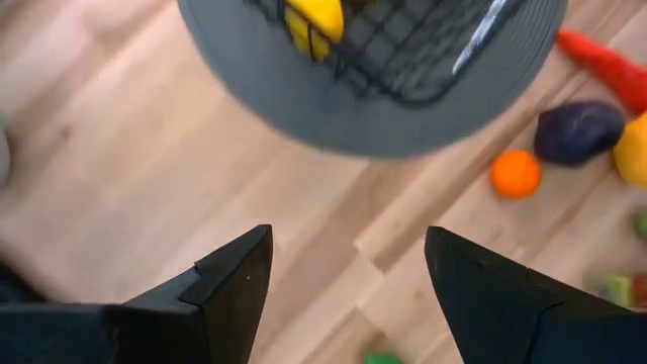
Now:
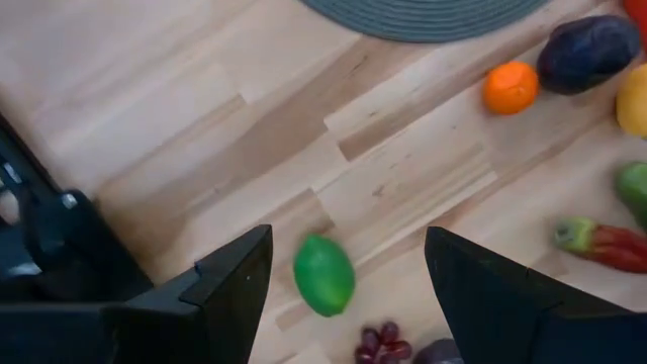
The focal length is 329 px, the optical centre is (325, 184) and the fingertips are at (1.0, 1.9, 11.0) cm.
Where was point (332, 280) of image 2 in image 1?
out of view
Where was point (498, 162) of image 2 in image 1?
[522, 238]
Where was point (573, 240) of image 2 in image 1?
[616, 300]
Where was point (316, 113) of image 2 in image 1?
[346, 238]
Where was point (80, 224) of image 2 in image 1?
out of view
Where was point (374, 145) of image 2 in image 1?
[404, 252]
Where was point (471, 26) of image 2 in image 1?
[465, 127]
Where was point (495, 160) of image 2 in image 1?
[518, 237]
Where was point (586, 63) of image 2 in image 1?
[580, 148]
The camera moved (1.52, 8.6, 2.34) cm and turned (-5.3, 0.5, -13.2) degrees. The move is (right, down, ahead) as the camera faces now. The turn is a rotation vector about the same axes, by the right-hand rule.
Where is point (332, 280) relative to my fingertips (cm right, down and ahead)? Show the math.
Match in image 1: out of view, so can't triangulate
Depth by eye ≈ 26.3 cm
Right of the camera = (x − centre x) × depth ÷ focal length = (332 − 325) × 26.3 ÷ 329 = 0.6 cm
Down from the camera = (y − centre y) × depth ÷ focal length = (280 − 184) × 26.3 ÷ 329 = 7.7 cm
Offset = (right, down, depth) − fingertips = (0.6, 7.7, 26.3) − (1.0, 1.9, 11.0) = (-0.4, 5.8, 15.3) cm
Is that point where the fingertips would close? no
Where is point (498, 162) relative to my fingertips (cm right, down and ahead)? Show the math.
Match in image 1: (522, 238)
Lens distortion: small
With the camera's turn undone = (522, 238) rotated by (5.3, -0.5, 13.2) degrees = (501, 249)
Parallax in y = 249 − 162 = 87 px
Pixels from centre = 249 − 184 = 65 px
Depth = (focal length × move down − pixels from centre × move ahead) ÷ parallax = (329 × 8.6 − 65 × 2.34) ÷ 87 = (2829.4 − 152.1) ÷ 87 = 2677.3 ÷ 87 = 30.8 cm
Right of the camera ≈ 16.4 cm
Down from the camera ≈ -2.1 cm
Offset = (right, down, depth) − fingertips = (16.4, -2.1, 30.8) − (1.0, 1.9, 11.0) = (15.4, -4.0, 19.8) cm
Is that point where the fingertips would close? no
